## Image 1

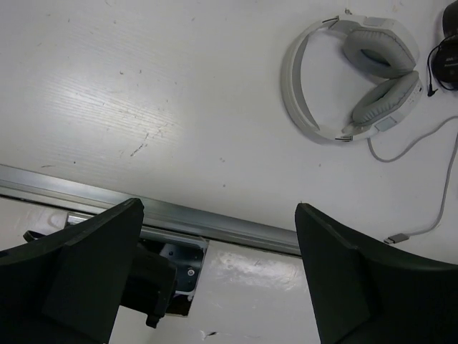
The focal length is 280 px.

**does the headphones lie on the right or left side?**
Right

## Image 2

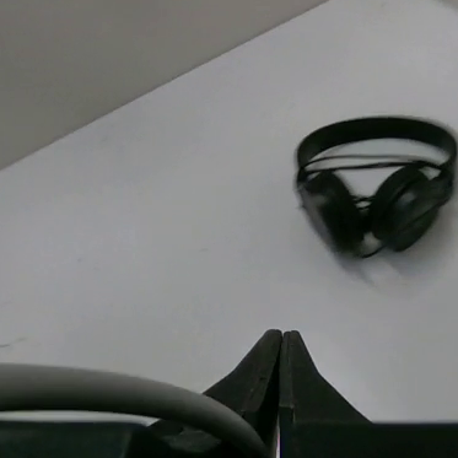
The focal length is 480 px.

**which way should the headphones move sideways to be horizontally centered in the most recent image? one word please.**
Left

